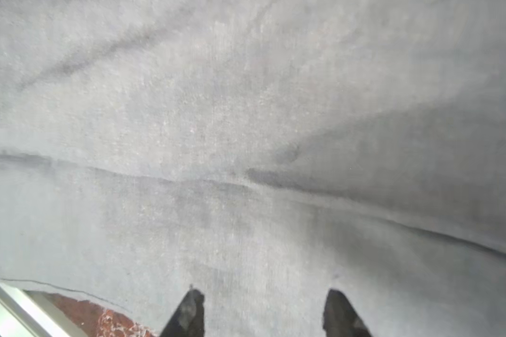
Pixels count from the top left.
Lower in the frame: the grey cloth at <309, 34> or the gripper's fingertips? the gripper's fingertips
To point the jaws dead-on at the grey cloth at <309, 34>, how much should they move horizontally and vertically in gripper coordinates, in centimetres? 2.3 centimetres right and 5.8 centimetres up
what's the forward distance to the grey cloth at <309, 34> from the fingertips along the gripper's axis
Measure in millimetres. roughly 76 millimetres
